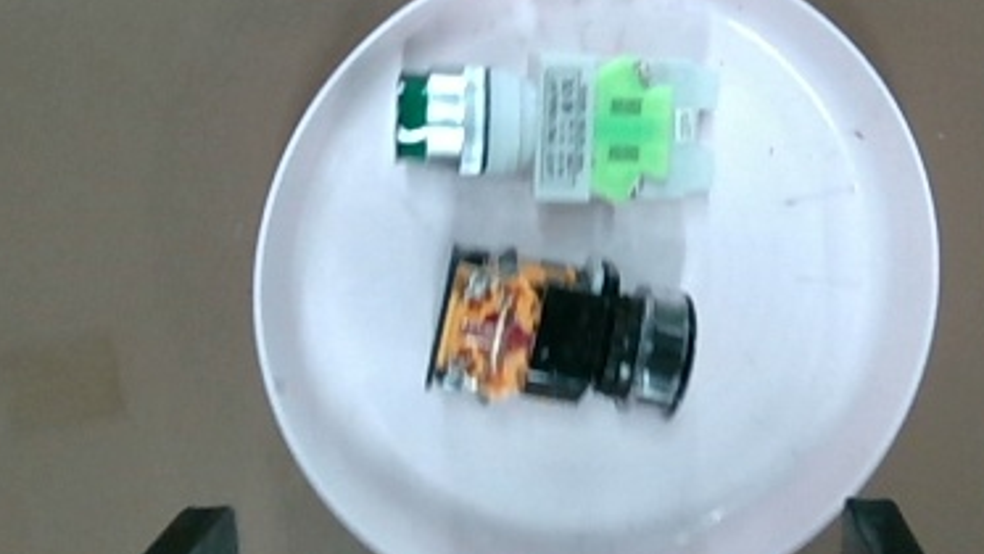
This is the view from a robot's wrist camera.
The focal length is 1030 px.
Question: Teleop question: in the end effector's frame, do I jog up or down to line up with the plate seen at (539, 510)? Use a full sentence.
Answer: It's down.

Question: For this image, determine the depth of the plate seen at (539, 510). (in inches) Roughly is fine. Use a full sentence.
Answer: The plate sits 11 in from the camera.

